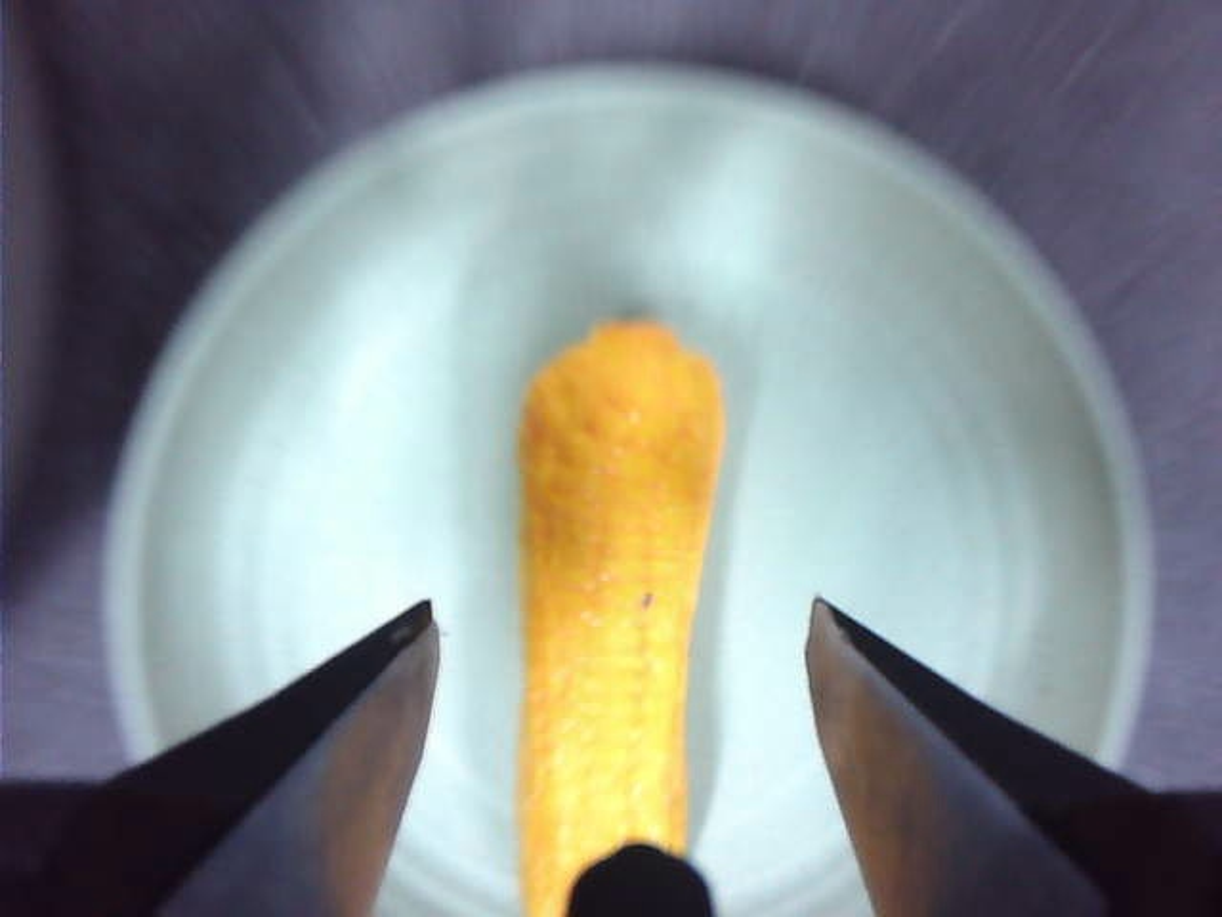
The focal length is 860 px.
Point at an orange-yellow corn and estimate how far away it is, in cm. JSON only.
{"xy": [621, 421], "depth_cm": 15.1}
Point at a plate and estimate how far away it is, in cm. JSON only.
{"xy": [930, 469], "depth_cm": 19.0}
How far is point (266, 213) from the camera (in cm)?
18.1
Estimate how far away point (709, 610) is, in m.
0.192
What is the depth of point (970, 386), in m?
0.183
